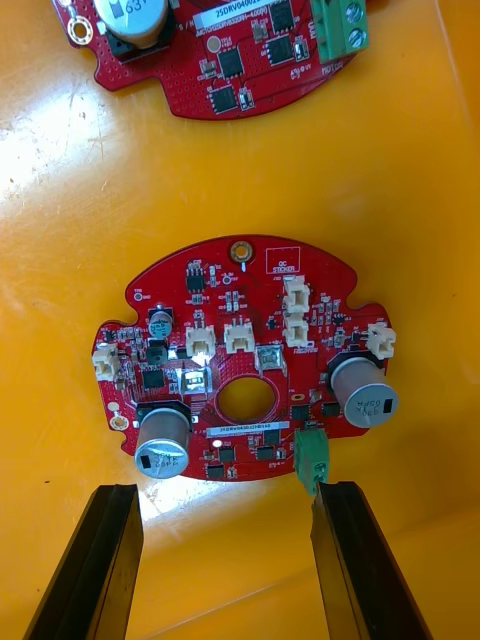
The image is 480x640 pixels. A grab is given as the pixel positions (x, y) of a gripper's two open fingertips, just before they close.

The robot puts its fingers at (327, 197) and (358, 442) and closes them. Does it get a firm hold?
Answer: Yes

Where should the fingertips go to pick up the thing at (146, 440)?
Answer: [[282, 484], [329, 228]]

